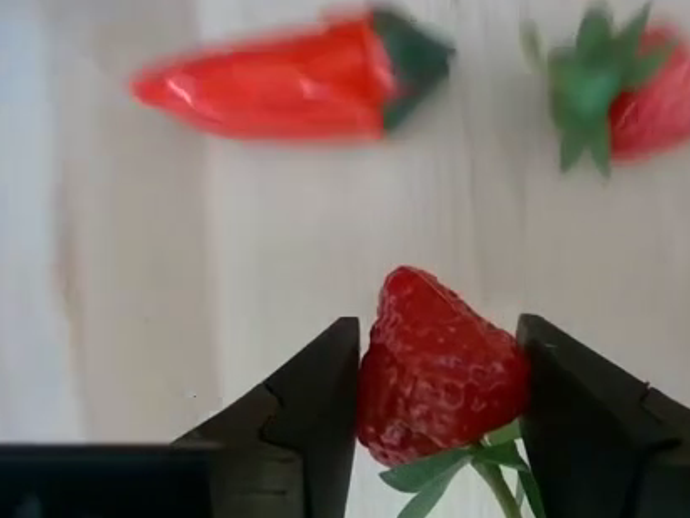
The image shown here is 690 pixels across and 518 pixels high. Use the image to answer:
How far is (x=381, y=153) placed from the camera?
15.1 cm

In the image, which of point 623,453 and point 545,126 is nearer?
point 623,453

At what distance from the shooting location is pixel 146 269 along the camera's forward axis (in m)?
0.170

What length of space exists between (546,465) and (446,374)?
0.021m

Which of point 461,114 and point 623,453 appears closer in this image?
point 623,453

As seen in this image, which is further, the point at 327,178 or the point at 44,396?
the point at 44,396

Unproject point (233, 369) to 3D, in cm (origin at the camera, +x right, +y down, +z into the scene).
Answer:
(-3.4, 3.4, 16.9)

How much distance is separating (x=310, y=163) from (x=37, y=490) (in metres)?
0.126

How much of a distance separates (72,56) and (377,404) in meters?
0.143

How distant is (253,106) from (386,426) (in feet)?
0.265

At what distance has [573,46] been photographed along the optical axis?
0.448ft

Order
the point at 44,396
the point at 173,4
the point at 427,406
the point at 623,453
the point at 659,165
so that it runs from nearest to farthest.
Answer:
the point at 623,453 < the point at 427,406 < the point at 659,165 < the point at 173,4 < the point at 44,396

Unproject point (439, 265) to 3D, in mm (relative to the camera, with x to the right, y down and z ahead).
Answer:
(27, 2, 152)

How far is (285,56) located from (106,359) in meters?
0.112

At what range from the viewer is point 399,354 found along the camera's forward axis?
88 millimetres

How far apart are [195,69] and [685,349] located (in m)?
0.148

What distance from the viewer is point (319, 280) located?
0.524 ft

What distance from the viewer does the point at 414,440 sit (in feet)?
0.281

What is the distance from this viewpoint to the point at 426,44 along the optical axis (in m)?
0.127

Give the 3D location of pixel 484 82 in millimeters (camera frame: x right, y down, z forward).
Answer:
(38, -47, 143)

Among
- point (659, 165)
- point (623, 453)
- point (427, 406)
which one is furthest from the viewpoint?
point (659, 165)

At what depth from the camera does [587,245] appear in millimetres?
143

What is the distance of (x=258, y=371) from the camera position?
0.168 meters
